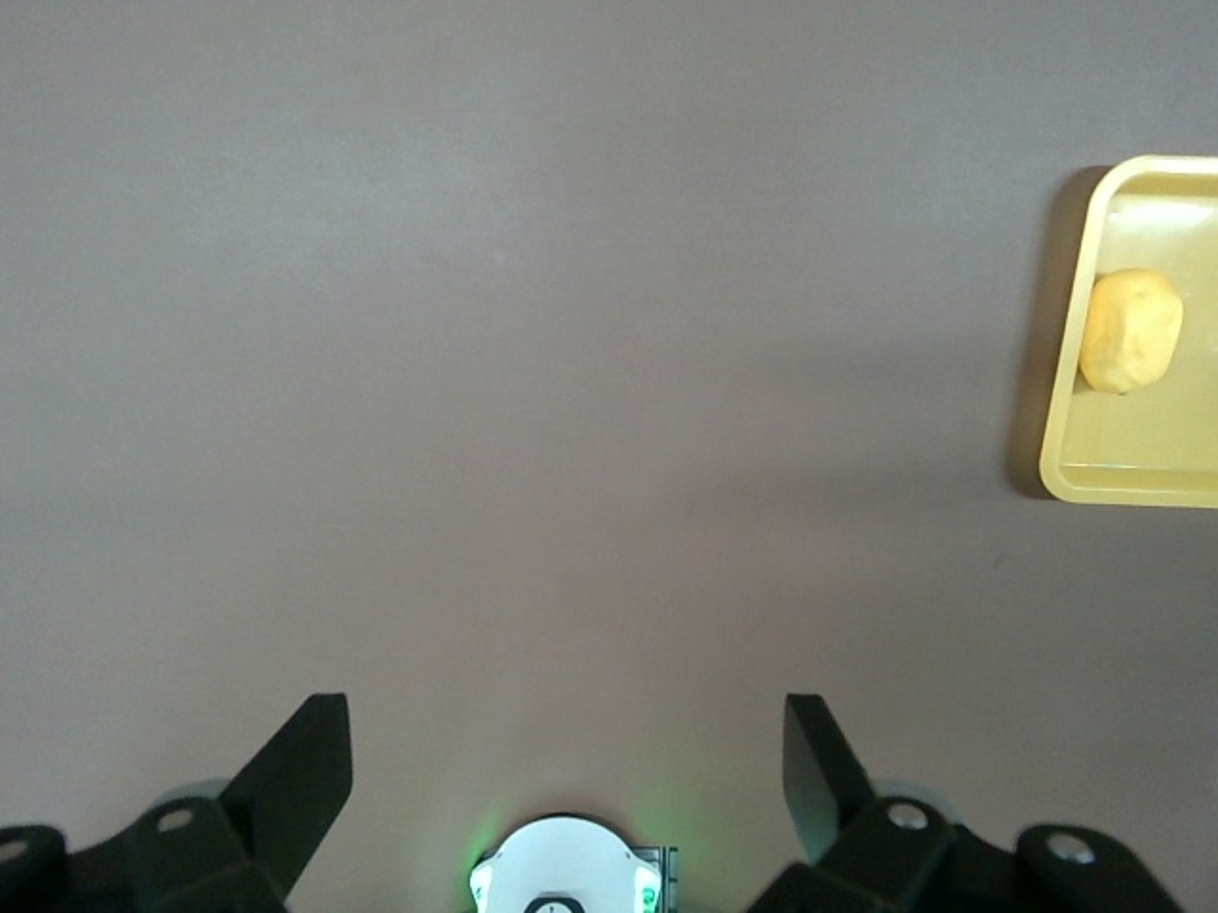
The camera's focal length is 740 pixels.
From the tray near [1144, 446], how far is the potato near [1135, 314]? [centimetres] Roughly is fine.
Roughly 13 centimetres.

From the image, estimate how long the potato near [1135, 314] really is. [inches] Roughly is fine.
Roughly 4 inches.

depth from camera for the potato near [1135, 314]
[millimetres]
Roughly 537 millimetres.

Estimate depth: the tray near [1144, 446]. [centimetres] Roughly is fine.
Roughly 60 centimetres.

